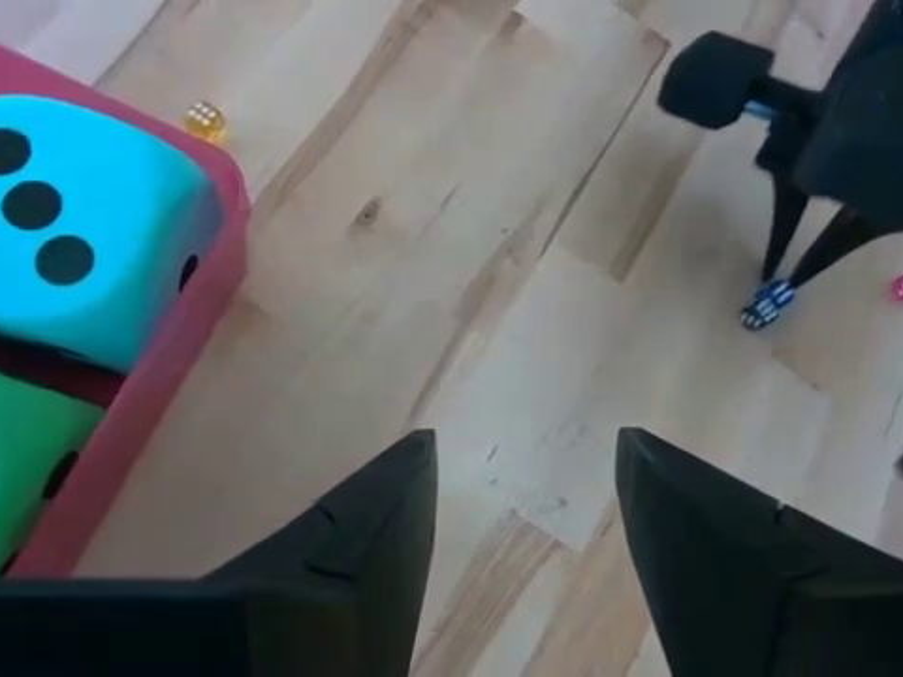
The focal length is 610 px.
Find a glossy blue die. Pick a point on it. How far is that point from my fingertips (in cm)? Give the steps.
Where the fingertips would meet: pixel (531, 450), depth: about 11.0 cm
Glossy blue die: pixel (49, 219), depth: about 19.3 cm
Ahead = object depth - fingertip depth = 19.3 - 11.0 = 8.3 cm
Right of the fingertips: about -14.6 cm
Down from the fingertips: about -5.9 cm
Straight-line distance = sqrt(ahead^2 + right^2 + down^2) = sqrt(8.3^2 + (-14.6)^2 + (-5.9)^2) = 17.8 cm
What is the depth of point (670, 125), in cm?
34.8
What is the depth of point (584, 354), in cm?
30.5
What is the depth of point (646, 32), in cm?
36.0
